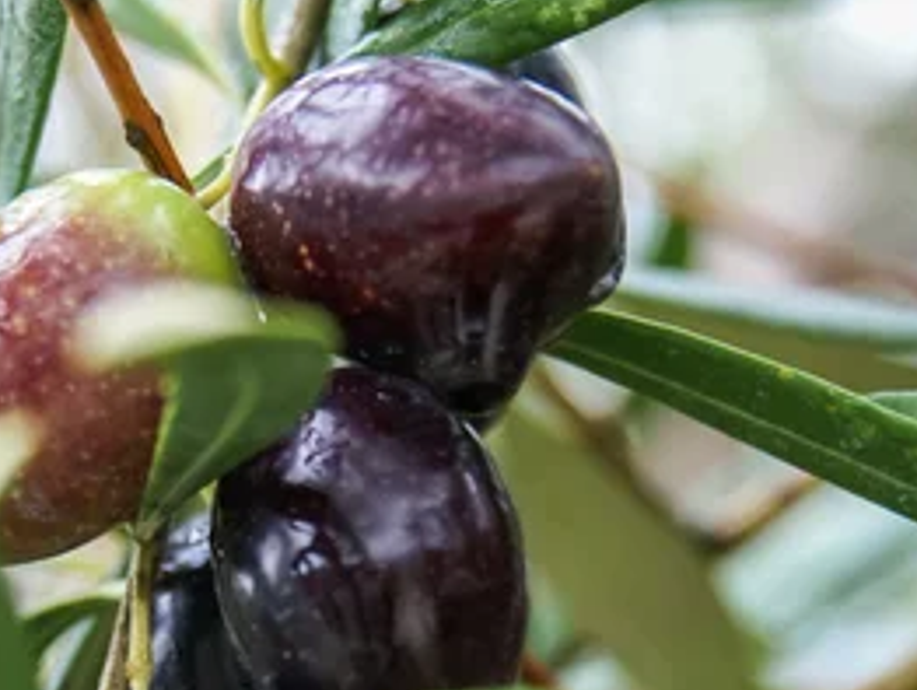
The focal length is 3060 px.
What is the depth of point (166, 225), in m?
0.168
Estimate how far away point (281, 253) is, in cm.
16.7
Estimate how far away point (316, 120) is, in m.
0.165
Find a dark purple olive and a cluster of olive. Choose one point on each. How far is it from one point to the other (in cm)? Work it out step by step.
Dark purple olive: at (432, 215), depth ≈ 16.1 cm
Cluster of olive: at (292, 523), depth ≈ 16.3 cm
Gap across the image ≈ 1.8 cm
Depth gap = 16.3 − 16.1 = 0.2 cm
Total distance = √(gap across the image² + depth gap²) = √(1.8² + 0.2²) = 1.8 cm
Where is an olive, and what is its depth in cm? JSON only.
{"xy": [26, 362], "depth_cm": 16.5}
